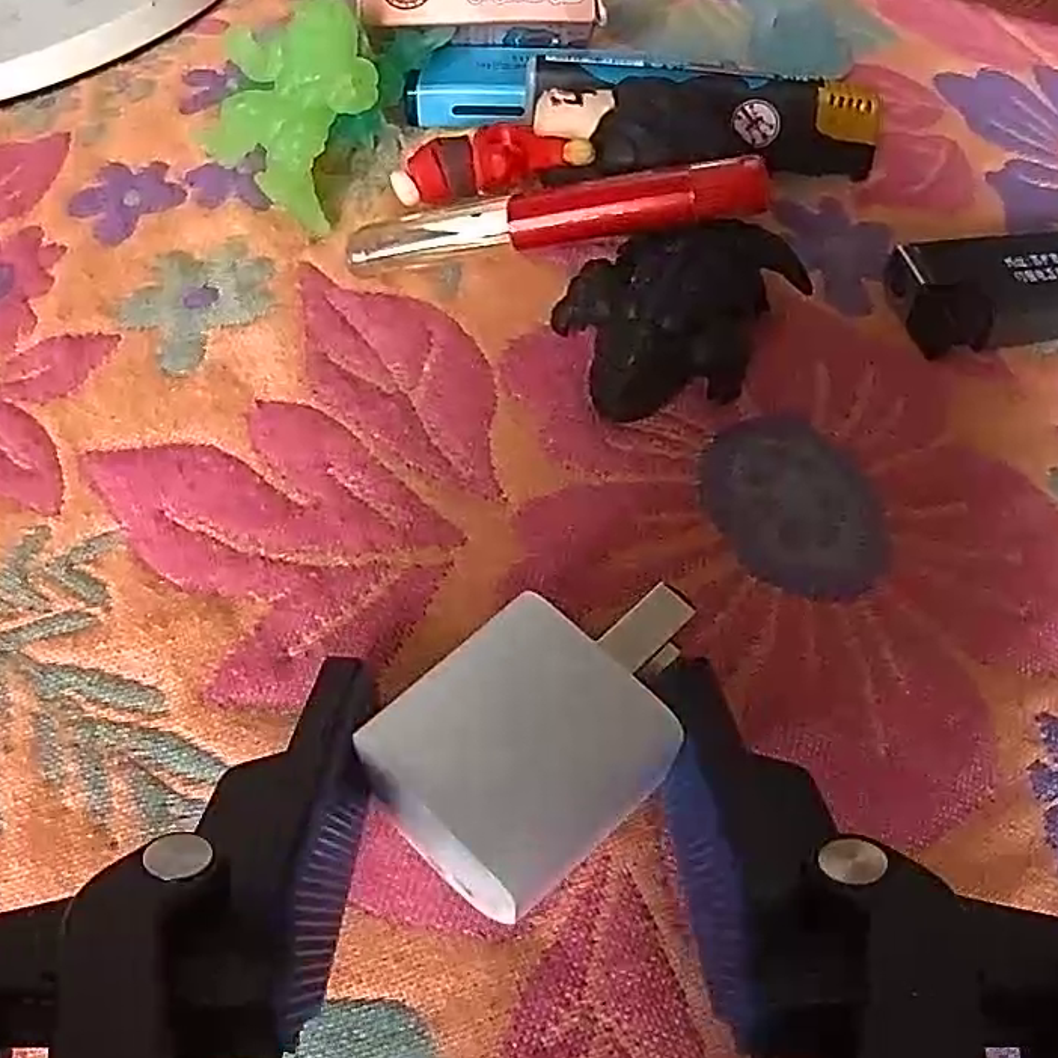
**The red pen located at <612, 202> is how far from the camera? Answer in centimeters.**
15.4 cm

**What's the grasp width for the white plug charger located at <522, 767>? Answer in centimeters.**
2.8 cm

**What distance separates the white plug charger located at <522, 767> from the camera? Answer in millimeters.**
98 mm

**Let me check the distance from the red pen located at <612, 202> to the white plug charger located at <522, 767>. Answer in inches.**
3.8 in

